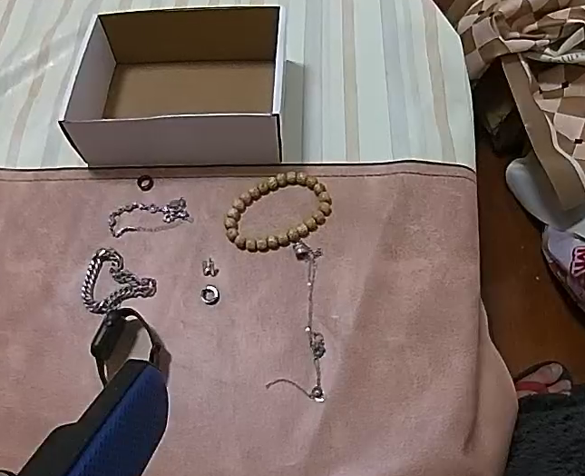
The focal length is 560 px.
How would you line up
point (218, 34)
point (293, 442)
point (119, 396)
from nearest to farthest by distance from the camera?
1. point (119, 396)
2. point (293, 442)
3. point (218, 34)

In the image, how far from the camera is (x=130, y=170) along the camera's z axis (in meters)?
0.469

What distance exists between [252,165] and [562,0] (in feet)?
2.006

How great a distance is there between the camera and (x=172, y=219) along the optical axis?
449 mm

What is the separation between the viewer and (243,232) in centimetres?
44.3

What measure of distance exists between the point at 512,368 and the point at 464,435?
19.38 inches

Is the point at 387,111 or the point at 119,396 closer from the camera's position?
the point at 119,396

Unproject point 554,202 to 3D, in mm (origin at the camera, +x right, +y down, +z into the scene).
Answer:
(408, -54, 807)

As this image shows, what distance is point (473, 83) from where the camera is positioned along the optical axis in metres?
0.822

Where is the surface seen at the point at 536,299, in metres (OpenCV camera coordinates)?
(0.393, 0.104, 0.846)

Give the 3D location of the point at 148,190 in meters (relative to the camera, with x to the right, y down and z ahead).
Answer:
(-0.123, -0.038, 0.461)

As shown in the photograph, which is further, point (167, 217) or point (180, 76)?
point (180, 76)

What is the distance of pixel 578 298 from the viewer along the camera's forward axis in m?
0.757

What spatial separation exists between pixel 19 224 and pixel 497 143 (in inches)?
30.39

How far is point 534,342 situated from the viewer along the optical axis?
82.1cm

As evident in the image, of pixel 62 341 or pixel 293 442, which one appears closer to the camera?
pixel 293 442

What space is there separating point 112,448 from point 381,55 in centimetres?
48.1

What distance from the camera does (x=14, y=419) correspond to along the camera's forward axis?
386 mm

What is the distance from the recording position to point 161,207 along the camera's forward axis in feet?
1.487

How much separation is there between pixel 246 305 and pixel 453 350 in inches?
6.20

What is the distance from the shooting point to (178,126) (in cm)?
41.8

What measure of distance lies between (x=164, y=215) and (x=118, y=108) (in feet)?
0.407

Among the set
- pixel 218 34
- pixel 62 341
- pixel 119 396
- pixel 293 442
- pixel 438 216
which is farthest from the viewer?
pixel 218 34
